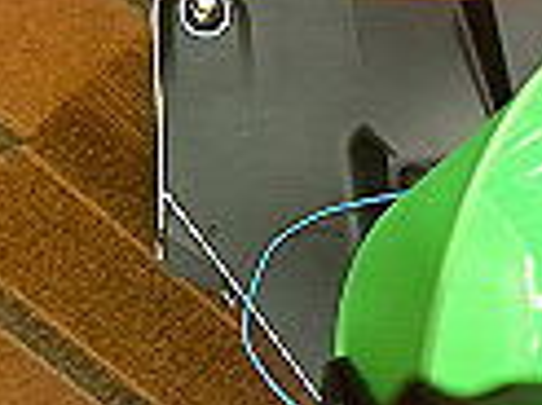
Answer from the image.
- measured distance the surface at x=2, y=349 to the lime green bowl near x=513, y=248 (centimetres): 76
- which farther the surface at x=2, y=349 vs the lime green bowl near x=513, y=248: surface at x=2, y=349
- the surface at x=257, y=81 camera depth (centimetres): 44
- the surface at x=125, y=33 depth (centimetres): 71
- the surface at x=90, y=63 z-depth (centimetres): 70
